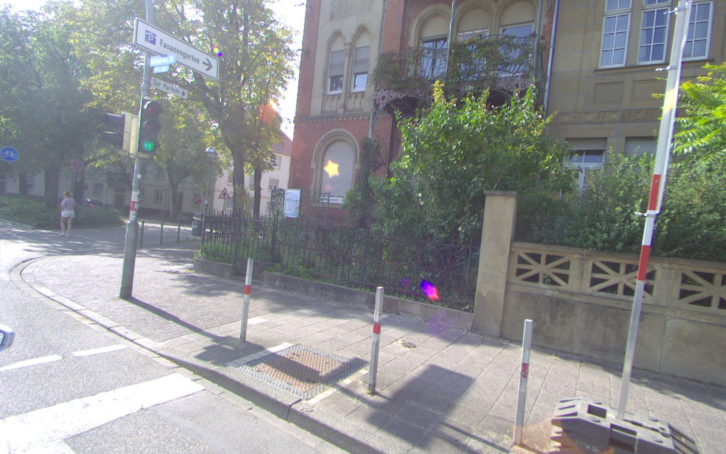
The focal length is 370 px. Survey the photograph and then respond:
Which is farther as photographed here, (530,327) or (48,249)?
(48,249)

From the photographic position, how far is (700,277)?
4.46 meters

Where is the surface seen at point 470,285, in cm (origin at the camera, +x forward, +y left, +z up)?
(626, -177, -77)

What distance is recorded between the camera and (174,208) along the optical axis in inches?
1697

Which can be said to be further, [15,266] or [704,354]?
[15,266]

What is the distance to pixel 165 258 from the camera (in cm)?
1083

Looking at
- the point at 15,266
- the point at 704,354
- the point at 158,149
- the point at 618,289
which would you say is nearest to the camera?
the point at 704,354

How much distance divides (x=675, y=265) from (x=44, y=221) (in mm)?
23131

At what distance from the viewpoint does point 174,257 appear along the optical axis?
1101 centimetres

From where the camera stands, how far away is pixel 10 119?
18342mm

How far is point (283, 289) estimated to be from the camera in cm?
740

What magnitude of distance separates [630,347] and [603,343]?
0.29m

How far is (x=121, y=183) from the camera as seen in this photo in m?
49.6

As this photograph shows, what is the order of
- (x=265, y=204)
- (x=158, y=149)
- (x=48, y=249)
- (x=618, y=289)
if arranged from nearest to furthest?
1. (x=618, y=289)
2. (x=158, y=149)
3. (x=48, y=249)
4. (x=265, y=204)

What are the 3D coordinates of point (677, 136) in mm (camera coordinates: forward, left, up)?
(2350, -1967, 612)

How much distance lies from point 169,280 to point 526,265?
22.1 ft

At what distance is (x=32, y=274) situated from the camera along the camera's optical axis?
286 inches

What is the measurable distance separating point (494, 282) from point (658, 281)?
1928 millimetres

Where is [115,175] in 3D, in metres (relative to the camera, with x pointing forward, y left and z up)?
(49.60, 33.04, 7.91)

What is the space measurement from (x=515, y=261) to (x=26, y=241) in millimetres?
14486

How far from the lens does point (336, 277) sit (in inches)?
272

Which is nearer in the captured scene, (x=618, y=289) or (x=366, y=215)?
(x=618, y=289)

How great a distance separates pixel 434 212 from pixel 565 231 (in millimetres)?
1985
